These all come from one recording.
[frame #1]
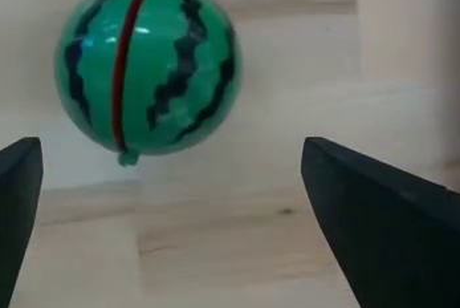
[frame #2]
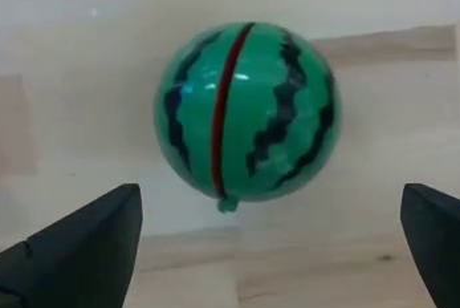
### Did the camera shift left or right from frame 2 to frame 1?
right

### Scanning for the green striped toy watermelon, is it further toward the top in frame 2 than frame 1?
no

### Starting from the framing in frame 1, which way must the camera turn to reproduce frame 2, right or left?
left

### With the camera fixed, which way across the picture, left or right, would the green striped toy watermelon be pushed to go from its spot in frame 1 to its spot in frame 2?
right

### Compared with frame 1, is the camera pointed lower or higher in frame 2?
higher

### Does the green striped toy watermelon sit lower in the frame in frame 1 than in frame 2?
no

